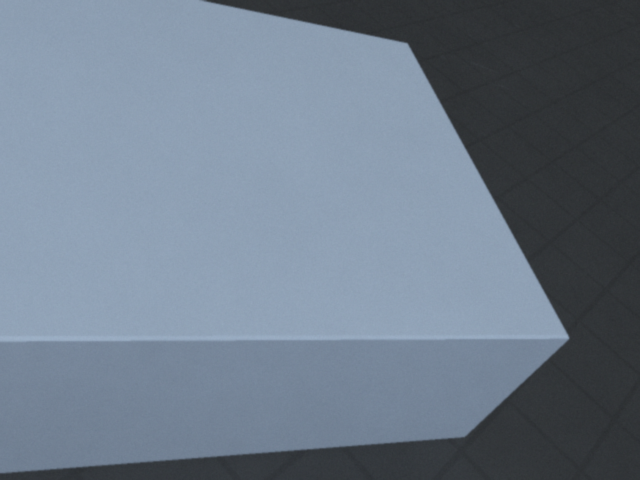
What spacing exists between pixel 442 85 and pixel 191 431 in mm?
319

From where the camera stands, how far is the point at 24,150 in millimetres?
178

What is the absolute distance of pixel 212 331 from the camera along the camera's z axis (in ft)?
0.522

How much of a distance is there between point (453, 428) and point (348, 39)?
0.168 meters

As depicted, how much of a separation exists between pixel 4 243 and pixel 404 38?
0.371 meters

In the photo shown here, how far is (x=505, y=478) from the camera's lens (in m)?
0.244

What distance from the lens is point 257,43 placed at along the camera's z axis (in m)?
0.258

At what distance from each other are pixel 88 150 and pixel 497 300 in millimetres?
130

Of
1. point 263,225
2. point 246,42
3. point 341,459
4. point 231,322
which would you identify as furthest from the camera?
point 246,42

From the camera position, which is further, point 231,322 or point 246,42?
point 246,42

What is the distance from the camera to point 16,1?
0.222 m

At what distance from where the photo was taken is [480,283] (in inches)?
8.11

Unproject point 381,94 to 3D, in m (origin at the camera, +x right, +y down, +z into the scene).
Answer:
(0.025, -0.059, 0.264)

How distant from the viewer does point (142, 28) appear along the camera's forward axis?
237 mm

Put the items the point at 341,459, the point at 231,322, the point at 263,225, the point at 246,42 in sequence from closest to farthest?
the point at 231,322, the point at 263,225, the point at 341,459, the point at 246,42

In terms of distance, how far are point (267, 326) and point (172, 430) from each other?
50mm

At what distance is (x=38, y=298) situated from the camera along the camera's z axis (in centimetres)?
14.9

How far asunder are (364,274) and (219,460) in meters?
0.079

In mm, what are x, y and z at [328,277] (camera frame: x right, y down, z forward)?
(2, 11, 185)

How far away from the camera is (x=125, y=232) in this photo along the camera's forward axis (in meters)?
0.170

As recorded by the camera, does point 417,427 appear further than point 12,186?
Yes

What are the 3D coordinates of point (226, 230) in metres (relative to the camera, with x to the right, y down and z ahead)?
(-0.026, -0.003, 0.183)

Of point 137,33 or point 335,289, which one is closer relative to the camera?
point 335,289
